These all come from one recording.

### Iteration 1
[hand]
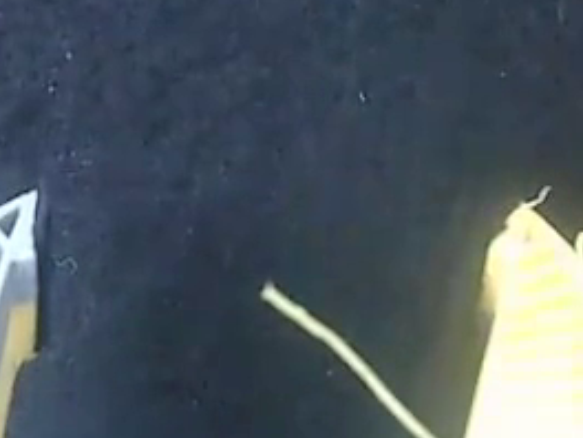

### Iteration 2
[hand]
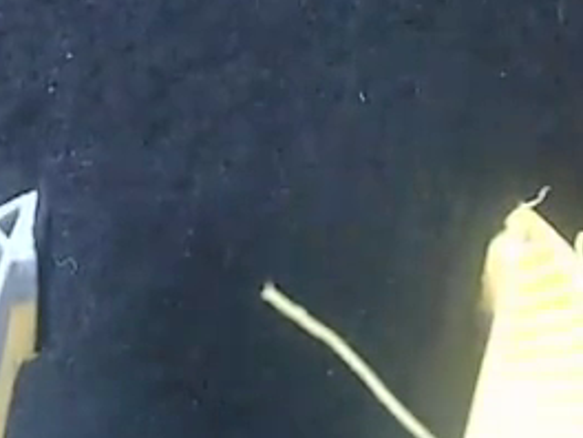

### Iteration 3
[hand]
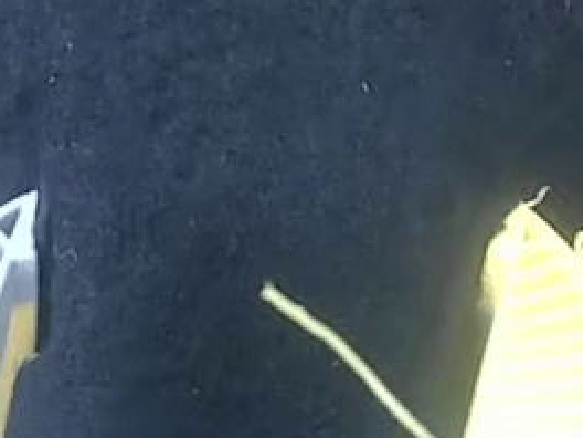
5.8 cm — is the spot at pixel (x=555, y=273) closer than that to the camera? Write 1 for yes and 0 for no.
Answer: 0
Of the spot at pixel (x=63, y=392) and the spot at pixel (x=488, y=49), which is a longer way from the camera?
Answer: spot at pixel (x=488, y=49)
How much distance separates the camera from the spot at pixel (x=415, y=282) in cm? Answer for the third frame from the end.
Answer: 18
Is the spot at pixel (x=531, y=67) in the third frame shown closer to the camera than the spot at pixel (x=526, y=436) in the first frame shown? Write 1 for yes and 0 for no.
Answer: 0
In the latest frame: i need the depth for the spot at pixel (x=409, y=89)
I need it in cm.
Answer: 18
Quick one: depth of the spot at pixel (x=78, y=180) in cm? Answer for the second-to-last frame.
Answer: 17
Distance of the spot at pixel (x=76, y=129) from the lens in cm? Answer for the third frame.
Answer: 17
